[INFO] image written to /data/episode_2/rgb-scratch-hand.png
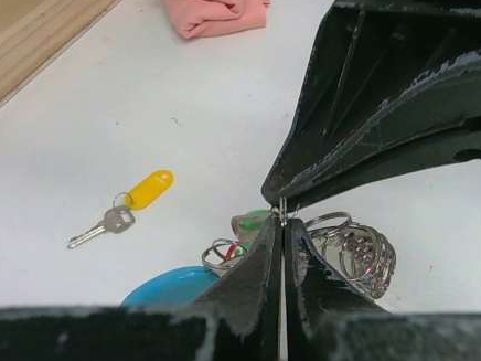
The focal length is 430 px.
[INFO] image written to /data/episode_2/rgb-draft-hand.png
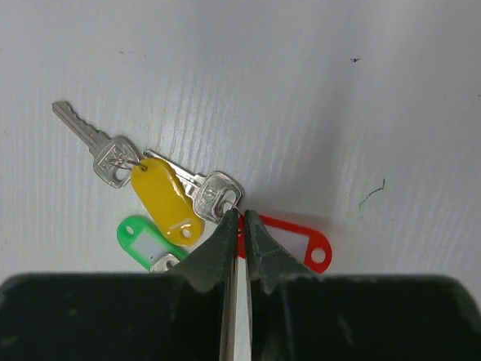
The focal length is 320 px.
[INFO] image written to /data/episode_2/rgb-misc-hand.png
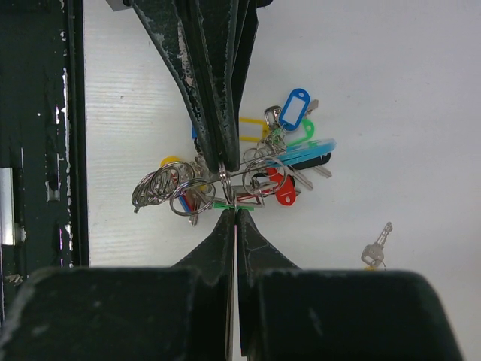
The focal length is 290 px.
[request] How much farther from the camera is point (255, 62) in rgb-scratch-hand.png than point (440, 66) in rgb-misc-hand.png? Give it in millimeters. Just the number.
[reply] 167
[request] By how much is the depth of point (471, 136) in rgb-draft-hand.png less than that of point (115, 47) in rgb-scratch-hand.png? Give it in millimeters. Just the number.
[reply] 395
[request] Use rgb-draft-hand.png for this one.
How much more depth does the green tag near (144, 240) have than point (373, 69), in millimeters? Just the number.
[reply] 37
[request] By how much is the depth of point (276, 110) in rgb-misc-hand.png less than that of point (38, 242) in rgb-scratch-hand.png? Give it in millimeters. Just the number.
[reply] 53
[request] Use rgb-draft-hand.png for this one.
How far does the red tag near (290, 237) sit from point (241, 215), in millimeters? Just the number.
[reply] 27
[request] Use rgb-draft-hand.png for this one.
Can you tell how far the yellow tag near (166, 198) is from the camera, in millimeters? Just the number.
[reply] 156
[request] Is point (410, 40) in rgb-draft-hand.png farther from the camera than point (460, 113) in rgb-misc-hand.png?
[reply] Nope
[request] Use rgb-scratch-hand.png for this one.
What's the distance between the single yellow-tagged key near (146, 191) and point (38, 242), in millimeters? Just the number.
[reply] 89
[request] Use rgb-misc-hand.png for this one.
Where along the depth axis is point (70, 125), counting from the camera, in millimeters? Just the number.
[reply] 268
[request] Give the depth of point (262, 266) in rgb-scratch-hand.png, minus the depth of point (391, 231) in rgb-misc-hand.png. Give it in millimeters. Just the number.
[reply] -227
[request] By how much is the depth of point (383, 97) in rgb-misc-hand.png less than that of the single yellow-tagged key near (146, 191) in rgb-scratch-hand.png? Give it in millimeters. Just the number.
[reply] 55
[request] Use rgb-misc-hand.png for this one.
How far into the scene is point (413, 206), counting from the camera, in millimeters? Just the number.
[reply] 330
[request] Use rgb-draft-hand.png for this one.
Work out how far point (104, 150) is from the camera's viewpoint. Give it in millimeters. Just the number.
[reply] 158
